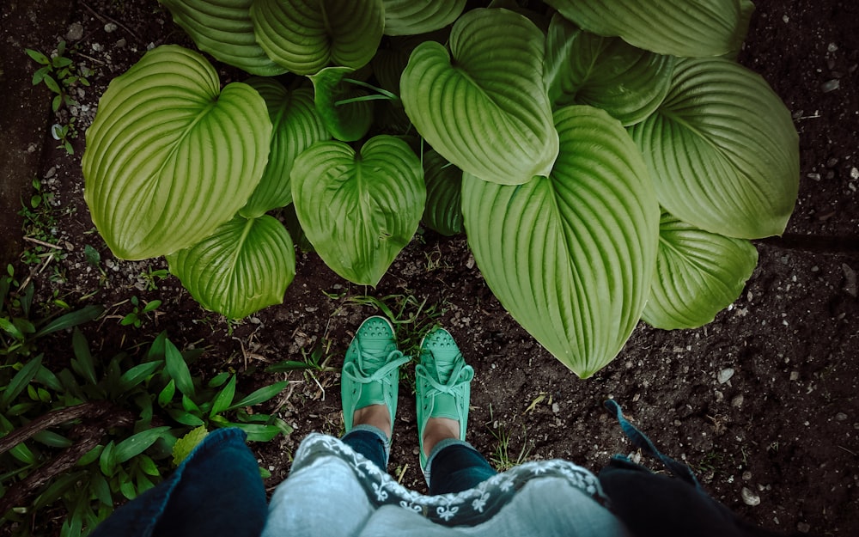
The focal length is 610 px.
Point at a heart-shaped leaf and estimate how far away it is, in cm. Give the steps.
Pixel: (570, 241)
Edge pixels: (565, 364), (581, 106)
Size in pixels = sqrt((581 - 565)^2 + (364 - 106)^2) = 258 px
True size ≈ 31.9 cm
Depth = focal length * true size / size in pixels = 610 * 31.9 / 258 = 75.4 cm
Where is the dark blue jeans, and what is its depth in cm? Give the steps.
Pixel: (444, 462)
Edge pixels: (343, 440), (494, 474)
Size in pixels = sqrt((494 - 343)^2 + (474 - 440)^2) = 155 px
True size ≈ 23.9 cm
Depth = focal length * true size / size in pixels = 610 * 23.9 / 155 = 94.1 cm
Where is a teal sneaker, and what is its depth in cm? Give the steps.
Pixel: (442, 383)
Edge pixels: (425, 469), (442, 328)
Size in pixels = sqrt((442 - 425)^2 + (469 - 328)^2) = 142 px
True size ≈ 25.7 cm
Depth = focal length * true size / size in pixels = 610 * 25.7 / 142 = 110.4 cm
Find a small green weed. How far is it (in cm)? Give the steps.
Pixel: (60, 87)
Edge pixels: (57, 45), (71, 154)
Size in pixels = sqrt((71 - 57)^2 + (154 - 45)^2) = 110 px
True size ≈ 18.8 cm
Depth = focal length * true size / size in pixels = 610 * 18.8 / 110 = 104.3 cm
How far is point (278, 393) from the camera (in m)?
1.129
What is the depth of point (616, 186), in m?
0.747
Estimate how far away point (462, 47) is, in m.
0.806
